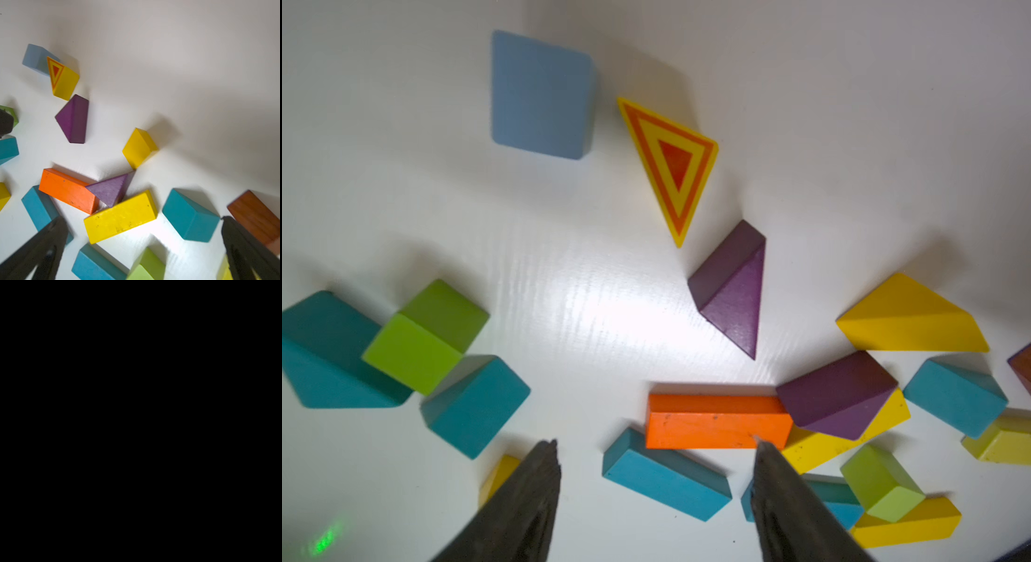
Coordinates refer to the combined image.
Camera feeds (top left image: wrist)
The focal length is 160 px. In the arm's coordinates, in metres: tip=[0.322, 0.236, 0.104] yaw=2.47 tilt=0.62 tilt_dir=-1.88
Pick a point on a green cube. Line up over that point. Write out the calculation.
Green cube: at (148, 265)
Going straight down, the gripper lands at: (162, 192)
Error right in the image ≈ -0.013 m
Error up in the image ≈ -0.066 m
Image right, in the arm's axes = (cos(yaw), sin(yaw)) = (cos(2.47), sin(2.47)) = (-0.783, 0.622)
Image up, in the arm's axes = (-sin(yaw), cos(yaw)) = (-0.622, -0.783)
Move = error right · image right + error up · image up = -0.013 · (-0.783, 0.622) + (-0.066) · (-0.622, -0.783) = (0.051, 0.044) m
Target = tip + move = (0.322, 0.236) + (0.051, 0.044) = (0.373, 0.280) m
Length of the move = √(0.051² + 0.044²) = 0.067 m
Lined up before the move (within 0.02 m)? 0.067 ≥ 0.02, so no
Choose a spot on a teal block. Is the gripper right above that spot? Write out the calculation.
Teal block: at (190, 215)
Going straight down, the gripper lands at: (162, 192)
Error right in the image ≈ 0.031 m
Error up in the image ≈ -0.014 m
Image right, in the arm's axes = (cos(yaw), sin(yaw)) = (cos(2.47), sin(2.47)) = (-0.783, 0.622)
Image up, in the arm's axes = (-sin(yaw), cos(yaw)) = (-0.622, -0.783)
Move = error right · image right + error up · image up = 0.031 · (-0.783, 0.622) + (-0.014) · (-0.622, -0.783) = (-0.016, 0.030) m
Target = tip + move = (0.322, 0.236) + (-0.016, 0.030) = (0.306, 0.266) m
Length of the move = √((-0.016)² + 0.030²) = 0.034 m
Lined up (within 0.02 m)? 0.034 ≥ 0.02, so no
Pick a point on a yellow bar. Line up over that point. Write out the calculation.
Yellow bar: at (120, 218)
Going straight down, the gripper lands at: (162, 192)
Error right in the image ≈ -0.048 m
Error up in the image ≈ -0.028 m
Image right, in the arm's axes = (cos(yaw), sin(yaw)) = (cos(2.47), sin(2.47)) = (-0.783, 0.622)
Image up, in the arm's axes = (-sin(yaw), cos(yaw)) = (-0.622, -0.783)
Move = error right · image right + error up · image up = -0.048 · (-0.783, 0.622) + (-0.028) · (-0.622, -0.783) = (0.055, -0.008) m
Target = tip + move = (0.322, 0.236) + (0.055, -0.008) = (0.377, 0.228) m
Length of the move = √(0.055² + (-0.008)²) = 0.056 m
Lined up before the move (within 0.02 m)? 0.056 ≥ 0.02, so no
